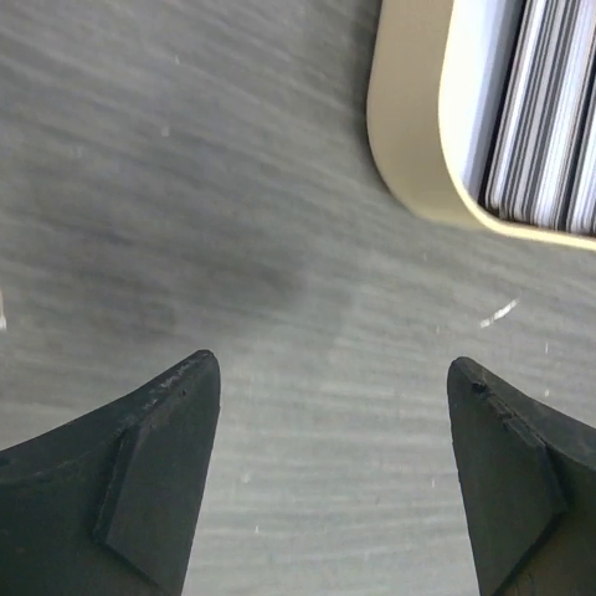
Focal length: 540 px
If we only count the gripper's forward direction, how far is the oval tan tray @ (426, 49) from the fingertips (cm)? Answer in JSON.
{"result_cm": 5.9}
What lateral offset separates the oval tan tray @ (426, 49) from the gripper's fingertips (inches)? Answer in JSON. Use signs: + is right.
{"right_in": 1.0}
